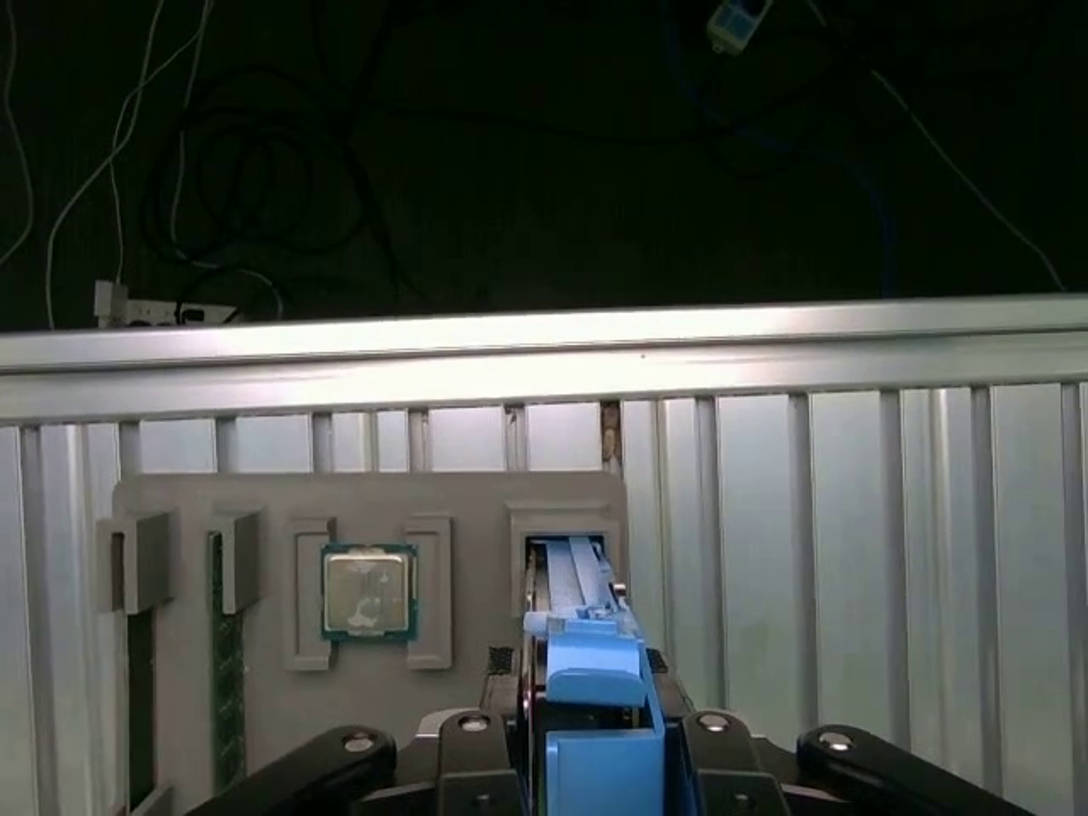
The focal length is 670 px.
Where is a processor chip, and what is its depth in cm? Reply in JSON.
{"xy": [366, 590], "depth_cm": 25.8}
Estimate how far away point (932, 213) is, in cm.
111.2
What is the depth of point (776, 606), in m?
0.284
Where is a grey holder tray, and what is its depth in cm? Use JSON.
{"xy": [441, 498], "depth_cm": 27.0}
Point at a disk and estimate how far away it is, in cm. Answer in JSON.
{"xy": [590, 708], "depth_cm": 12.5}
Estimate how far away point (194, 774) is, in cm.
26.6
